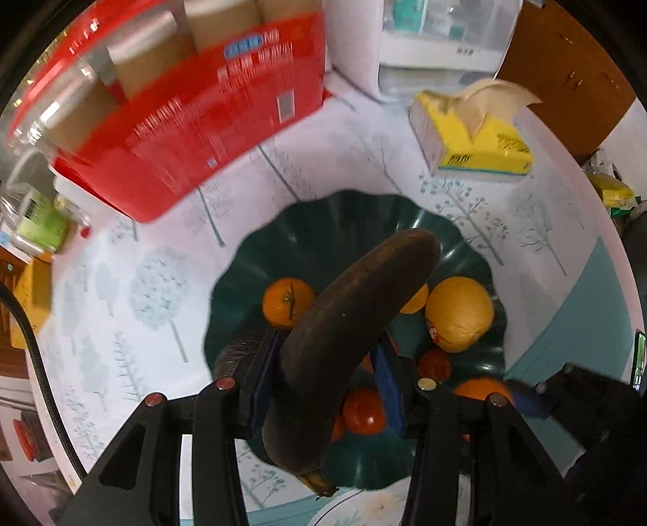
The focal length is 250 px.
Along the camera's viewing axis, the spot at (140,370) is 0.189 meters out.
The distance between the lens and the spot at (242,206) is 0.232 meters.
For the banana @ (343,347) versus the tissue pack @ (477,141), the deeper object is the tissue pack.
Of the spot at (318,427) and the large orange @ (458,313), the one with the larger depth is the large orange @ (458,313).
